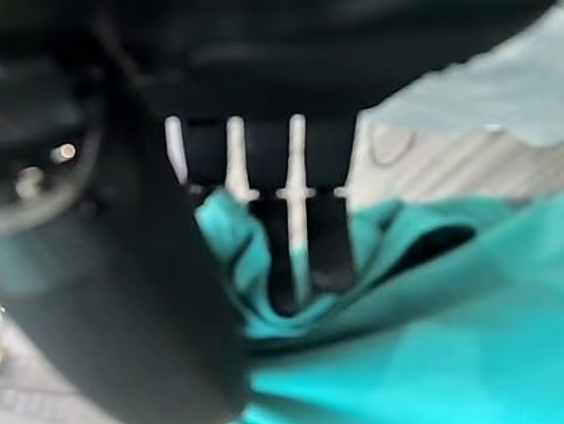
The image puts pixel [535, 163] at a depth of 89 centimeters.
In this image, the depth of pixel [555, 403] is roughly 12 centimeters.
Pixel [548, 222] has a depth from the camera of 15 centimeters.
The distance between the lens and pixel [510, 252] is 14 centimeters.
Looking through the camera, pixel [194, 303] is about 7 centimeters away.
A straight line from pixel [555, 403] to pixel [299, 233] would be 9 centimeters long.
